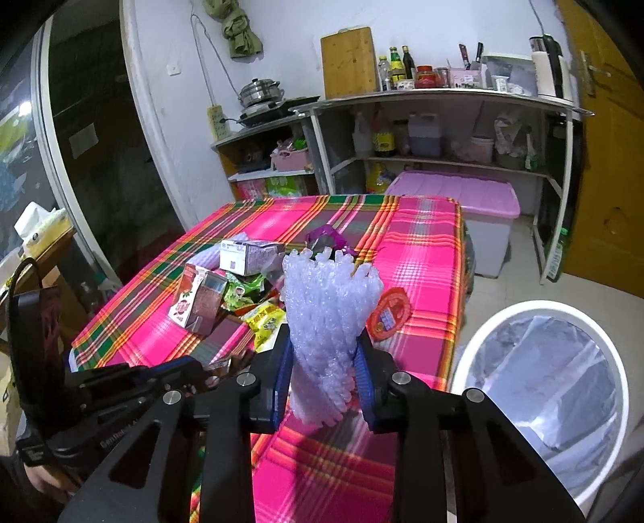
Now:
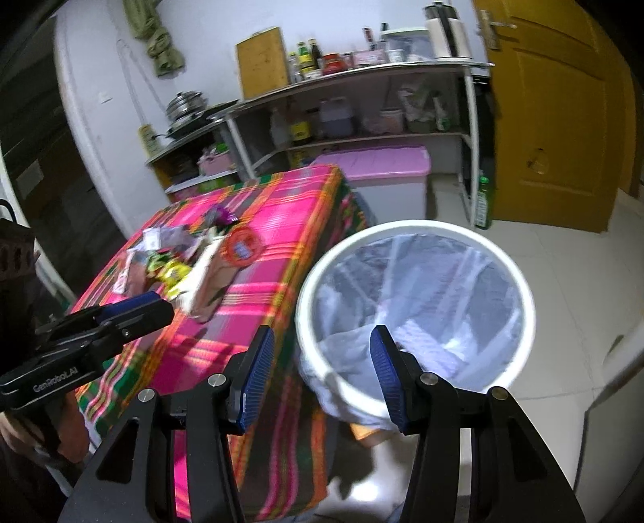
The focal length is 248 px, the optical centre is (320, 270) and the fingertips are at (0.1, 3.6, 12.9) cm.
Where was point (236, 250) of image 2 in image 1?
[382, 318]
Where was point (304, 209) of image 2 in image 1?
[445, 262]
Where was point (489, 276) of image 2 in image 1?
[597, 372]
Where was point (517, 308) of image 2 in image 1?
[615, 412]
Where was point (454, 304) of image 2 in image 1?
[556, 389]
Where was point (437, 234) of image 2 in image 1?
[569, 321]
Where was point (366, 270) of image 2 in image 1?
[495, 347]
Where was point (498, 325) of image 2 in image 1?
[590, 419]
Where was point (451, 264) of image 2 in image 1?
[568, 352]
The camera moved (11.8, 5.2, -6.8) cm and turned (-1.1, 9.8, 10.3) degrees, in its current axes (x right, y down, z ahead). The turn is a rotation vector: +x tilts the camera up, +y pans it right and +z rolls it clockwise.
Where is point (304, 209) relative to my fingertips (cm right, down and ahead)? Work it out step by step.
In image 1: (445, 262)
Lens distortion: too large to triangulate
Estimated depth ≈ 35.1 cm
Right of the camera ≈ -2.4 cm
Down from the camera ≈ -8.8 cm
Offset = (right, down, depth) - fingertips = (-2.4, -8.8, 35.1) - (0.1, 3.6, 12.9) = (-2.5, -12.4, 22.2) cm
Would the fingertips close on that exact spot? no
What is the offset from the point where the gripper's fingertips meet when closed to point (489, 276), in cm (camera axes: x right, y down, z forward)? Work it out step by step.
In image 1: (597, 372)
Lens distortion: too large to triangulate
Estimated depth ≈ 25.0 cm
Right of the camera ≈ 20.4 cm
Down from the camera ≈ 0.7 cm
Offset = (right, down, depth) - fingertips = (20.4, 0.7, 25.0) - (0.1, 3.6, 12.9) = (20.3, -2.9, 12.1) cm
Would the fingertips close on that exact spot? no
